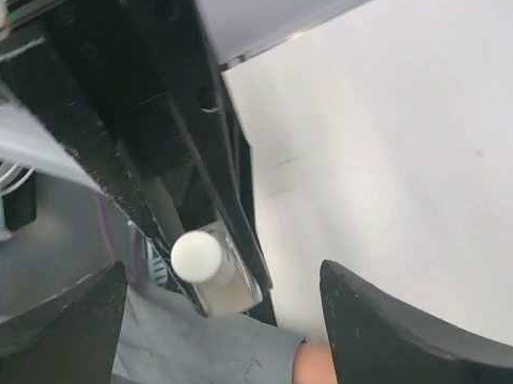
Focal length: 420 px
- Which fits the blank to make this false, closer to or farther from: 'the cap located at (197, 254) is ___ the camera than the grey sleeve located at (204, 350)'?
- Farther from.
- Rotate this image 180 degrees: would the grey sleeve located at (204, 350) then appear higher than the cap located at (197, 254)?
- Yes.
